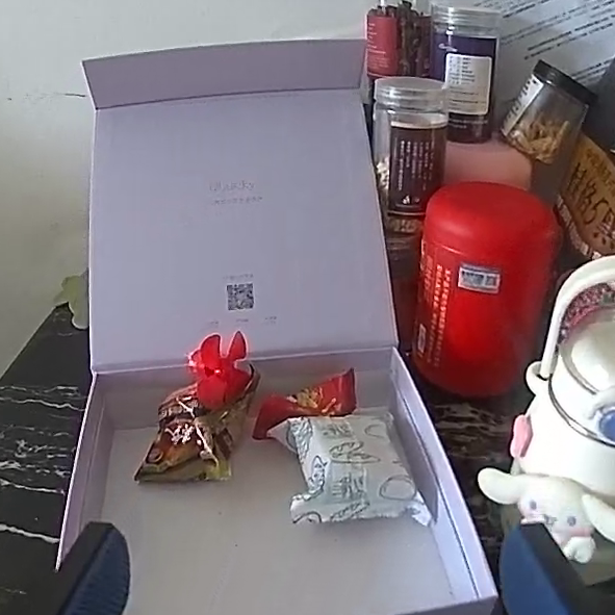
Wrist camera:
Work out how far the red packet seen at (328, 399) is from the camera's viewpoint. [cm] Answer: 44.8 cm.
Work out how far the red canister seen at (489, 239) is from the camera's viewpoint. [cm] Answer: 43.0 cm.
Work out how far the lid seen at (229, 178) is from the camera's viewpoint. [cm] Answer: 48.1 cm.
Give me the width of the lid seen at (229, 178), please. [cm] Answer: 22.4 cm.
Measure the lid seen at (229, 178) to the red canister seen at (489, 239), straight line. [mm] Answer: 203 mm.
